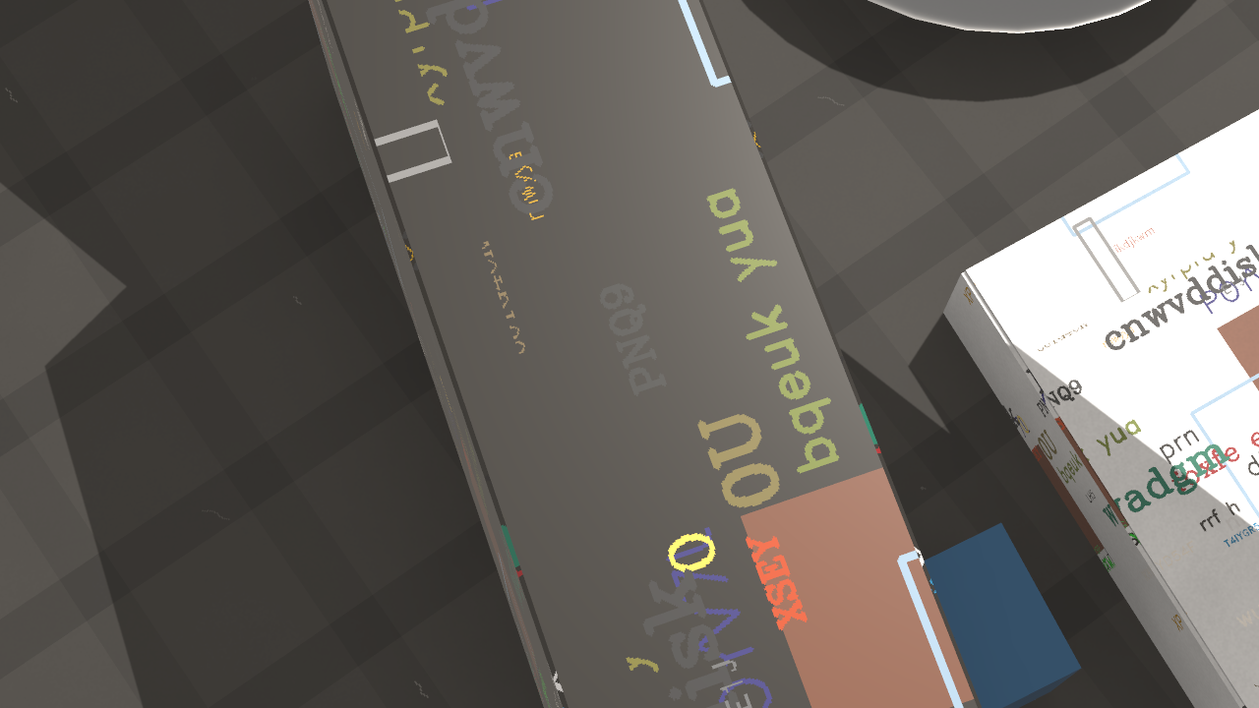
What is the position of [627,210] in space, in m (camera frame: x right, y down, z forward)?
(0.000, -0.024, 0.378)

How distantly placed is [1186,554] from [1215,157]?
9.4cm

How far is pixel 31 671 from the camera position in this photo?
1.669 feet

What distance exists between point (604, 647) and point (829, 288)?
0.198m

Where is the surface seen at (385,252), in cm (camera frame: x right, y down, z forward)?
(-5.9, -2.4, 53.9)

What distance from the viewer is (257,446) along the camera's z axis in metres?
0.524

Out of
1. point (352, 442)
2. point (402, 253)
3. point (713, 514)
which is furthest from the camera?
point (352, 442)

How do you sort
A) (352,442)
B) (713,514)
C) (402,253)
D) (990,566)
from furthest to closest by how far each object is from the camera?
(352,442) → (990,566) → (402,253) → (713,514)

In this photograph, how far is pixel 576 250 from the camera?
1.233 feet

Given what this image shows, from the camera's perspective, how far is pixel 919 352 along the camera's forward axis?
0.533 m

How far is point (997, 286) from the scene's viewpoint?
1.660ft

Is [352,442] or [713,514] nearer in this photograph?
[713,514]

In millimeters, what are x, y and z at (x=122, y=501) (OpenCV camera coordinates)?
(-118, 34, 520)

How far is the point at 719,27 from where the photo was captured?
55.6cm

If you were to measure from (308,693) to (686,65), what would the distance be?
0.194 m

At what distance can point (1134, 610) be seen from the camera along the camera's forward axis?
1.686 ft

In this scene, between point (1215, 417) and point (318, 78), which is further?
point (318, 78)

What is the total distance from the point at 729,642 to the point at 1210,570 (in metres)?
0.171

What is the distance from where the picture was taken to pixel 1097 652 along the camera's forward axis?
51.2cm

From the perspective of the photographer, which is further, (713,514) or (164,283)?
(164,283)

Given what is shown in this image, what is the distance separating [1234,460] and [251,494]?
0.732ft

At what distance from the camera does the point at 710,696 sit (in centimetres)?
35.4

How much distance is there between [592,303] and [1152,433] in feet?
0.575
